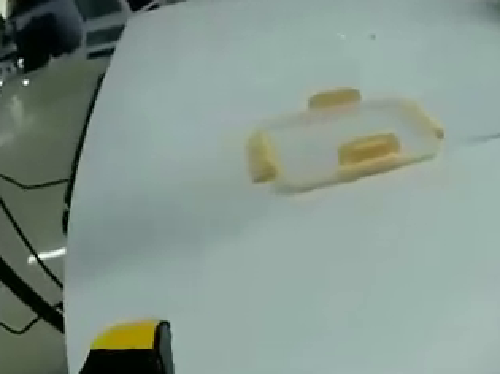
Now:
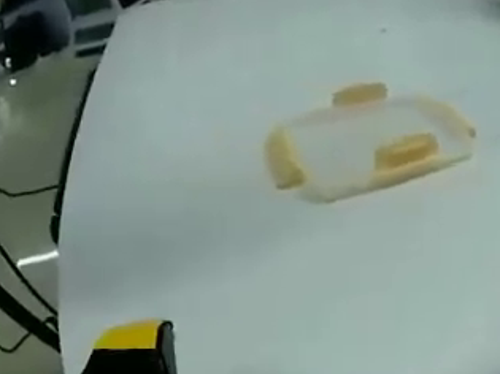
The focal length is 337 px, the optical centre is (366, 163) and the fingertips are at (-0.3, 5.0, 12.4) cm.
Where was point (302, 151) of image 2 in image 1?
[278, 151]
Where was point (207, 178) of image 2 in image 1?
[195, 173]
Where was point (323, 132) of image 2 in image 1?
[299, 133]
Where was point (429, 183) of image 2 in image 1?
[394, 179]
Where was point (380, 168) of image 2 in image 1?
[343, 164]
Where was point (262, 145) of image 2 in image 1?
[244, 144]
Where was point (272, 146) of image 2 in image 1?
[251, 146]
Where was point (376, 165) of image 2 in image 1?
[340, 161]
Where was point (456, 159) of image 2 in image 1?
[419, 158]
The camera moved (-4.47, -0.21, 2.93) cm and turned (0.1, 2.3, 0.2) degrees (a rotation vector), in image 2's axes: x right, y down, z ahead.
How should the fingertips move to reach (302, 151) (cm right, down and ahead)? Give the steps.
Same point in image 1: (278, 151)
Lens distortion: small
Corrected for the turn = (278, 151) rotated by (-0.1, -2.3, -0.2) degrees = (263, 152)
Shift in x = 263 - 302 = -39 px
Pixels from centre = 263 - 366 = -103 px
Depth = (focal length · move right - pixels from centre · move ahead) / shift = (337 · (-4.47) - (-103) · 2.93) / (-39) = (-1506.39 - (-301.79)) / (-39) = -1204.6 / (-39) = 30.9 cm
Right of the camera = (x - centre x) · depth / focal length = (302 - 366) · 30.9 / 337 = -5.9 cm
Down from the camera = (y - centre y) · depth / focal length = (151 - 163) · 30.9 / 337 = -1.1 cm
Offset = (right, down, depth) - fingertips = (-5.9, -1.1, 30.9) - (-0.3, 5.0, 12.4) = (-5.6, -6.1, 18.5) cm
Between the fingers? no
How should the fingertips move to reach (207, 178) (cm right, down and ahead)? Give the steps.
Same point in image 1: (195, 173)
Lens distortion: too large to triangulate
Estimated depth ≈ 27.4 cm
Right of the camera ≈ -14.1 cm
Down from the camera ≈ 1.3 cm
Offset = (right, down, depth) - fingertips = (-14.1, 1.3, 27.4) - (-0.3, 5.0, 12.4) = (-13.8, -3.7, 15.0) cm
Between the fingers? no
